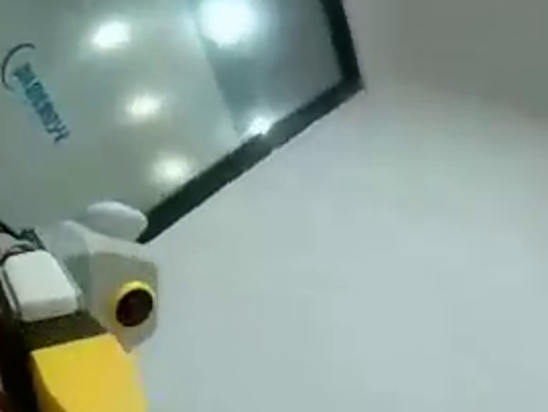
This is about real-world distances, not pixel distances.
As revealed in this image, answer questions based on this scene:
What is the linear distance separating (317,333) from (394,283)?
18.9 cm

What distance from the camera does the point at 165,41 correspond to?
0.999 m

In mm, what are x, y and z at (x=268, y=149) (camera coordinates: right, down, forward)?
(-10, -171, 1300)

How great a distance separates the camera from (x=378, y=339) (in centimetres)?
72.2

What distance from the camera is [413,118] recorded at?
130.1cm

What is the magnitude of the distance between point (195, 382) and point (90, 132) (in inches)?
23.88

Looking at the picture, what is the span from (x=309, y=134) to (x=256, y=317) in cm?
70.0

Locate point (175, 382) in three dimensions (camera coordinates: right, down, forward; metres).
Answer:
(-0.169, 0.319, 0.714)

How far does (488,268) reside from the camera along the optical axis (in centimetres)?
79.8

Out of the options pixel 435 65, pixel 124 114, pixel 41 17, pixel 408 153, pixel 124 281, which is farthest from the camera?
pixel 435 65

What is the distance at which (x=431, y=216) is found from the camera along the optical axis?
94.5 cm

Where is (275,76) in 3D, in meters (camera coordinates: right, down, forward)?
(0.023, -0.396, 1.286)

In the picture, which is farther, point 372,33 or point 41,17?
point 372,33

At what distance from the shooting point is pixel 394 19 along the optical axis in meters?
1.344

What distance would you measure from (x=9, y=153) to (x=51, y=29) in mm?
295

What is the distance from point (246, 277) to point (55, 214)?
1.531ft

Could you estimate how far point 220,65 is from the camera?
113.2 centimetres

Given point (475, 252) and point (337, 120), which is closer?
point (475, 252)

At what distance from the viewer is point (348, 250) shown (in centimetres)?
91.1

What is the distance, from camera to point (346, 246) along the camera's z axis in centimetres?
92.0

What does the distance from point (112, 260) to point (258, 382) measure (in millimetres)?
572

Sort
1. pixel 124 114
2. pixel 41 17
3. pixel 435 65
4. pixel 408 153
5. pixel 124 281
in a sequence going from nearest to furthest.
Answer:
pixel 124 281 → pixel 41 17 → pixel 124 114 → pixel 408 153 → pixel 435 65
